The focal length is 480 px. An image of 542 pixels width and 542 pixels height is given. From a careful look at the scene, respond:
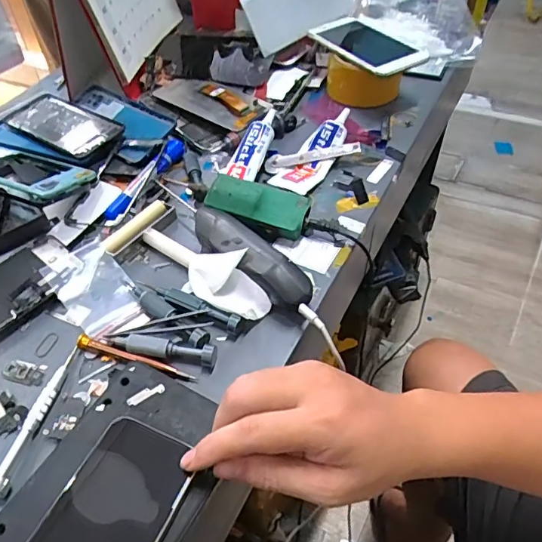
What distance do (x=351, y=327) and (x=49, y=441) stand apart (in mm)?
656

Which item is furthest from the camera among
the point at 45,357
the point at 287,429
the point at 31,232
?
the point at 31,232

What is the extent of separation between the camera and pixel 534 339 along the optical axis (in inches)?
48.99

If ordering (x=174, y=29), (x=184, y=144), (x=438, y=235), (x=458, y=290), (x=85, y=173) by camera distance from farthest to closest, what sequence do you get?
(x=438, y=235)
(x=458, y=290)
(x=174, y=29)
(x=184, y=144)
(x=85, y=173)

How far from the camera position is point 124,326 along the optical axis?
400 millimetres

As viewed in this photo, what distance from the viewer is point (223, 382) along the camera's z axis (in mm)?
368

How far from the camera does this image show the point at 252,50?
26.20 inches

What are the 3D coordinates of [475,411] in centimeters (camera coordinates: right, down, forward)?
(14.4, 9.9, 34.3)

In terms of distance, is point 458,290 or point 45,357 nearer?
point 45,357

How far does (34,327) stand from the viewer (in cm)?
40.5

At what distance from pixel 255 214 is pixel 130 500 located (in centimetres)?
27.0

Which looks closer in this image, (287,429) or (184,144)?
(287,429)

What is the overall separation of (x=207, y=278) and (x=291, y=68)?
378 mm

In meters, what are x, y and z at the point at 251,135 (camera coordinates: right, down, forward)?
(-0.022, -0.149, 0.530)

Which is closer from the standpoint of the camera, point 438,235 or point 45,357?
point 45,357

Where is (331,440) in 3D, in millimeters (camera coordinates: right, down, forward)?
(35, 98, 275)

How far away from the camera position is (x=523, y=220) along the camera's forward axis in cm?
153.6

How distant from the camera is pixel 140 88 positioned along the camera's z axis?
2.142 ft

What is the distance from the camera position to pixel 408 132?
0.58 metres

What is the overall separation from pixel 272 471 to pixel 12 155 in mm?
467

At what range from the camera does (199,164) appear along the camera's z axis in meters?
0.56

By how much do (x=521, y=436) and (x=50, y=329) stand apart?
1.232ft

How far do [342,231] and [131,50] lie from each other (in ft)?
1.30
